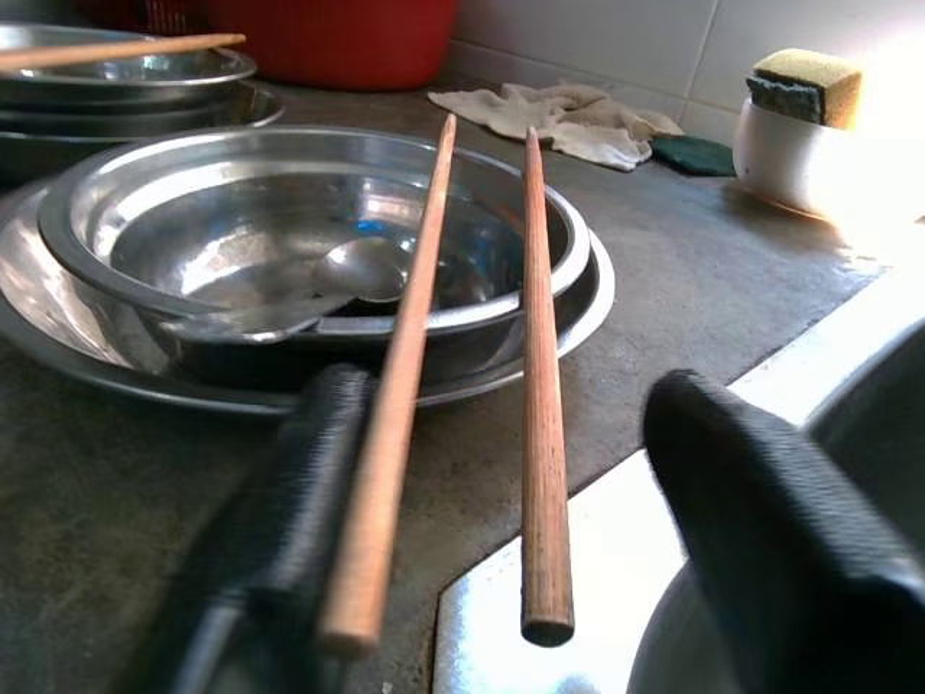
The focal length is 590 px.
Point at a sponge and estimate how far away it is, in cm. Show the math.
Pixel: (807, 86)
Edges: (754, 72), (858, 98)
Size in pixels = sqrt((858 - 754)^2 + (98 - 72)^2) = 107 px
Real size: about 6.3 cm
Depth = focal length * real size / size in pixels = 590 * 6.3 / 107 = 34.7 cm
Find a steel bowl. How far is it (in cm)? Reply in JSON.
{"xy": [188, 224], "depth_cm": 18.9}
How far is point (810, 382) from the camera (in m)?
0.209
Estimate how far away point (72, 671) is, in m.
0.096
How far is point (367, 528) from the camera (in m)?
0.067
